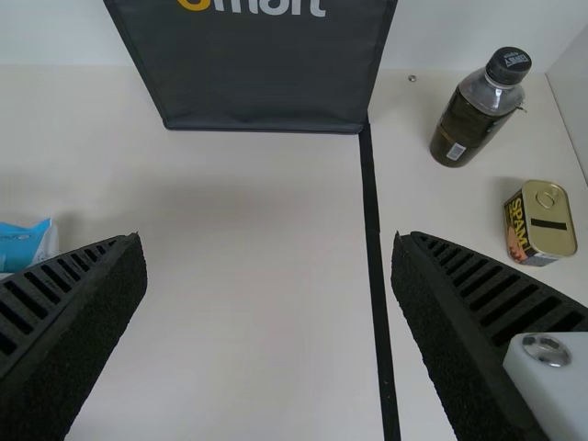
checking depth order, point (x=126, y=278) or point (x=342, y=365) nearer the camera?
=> point (x=126, y=278)
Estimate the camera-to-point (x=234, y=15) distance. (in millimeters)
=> 378
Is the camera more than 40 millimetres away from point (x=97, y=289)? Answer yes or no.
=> Yes
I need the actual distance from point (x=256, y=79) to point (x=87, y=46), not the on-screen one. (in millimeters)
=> 317
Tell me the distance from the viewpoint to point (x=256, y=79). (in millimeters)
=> 456
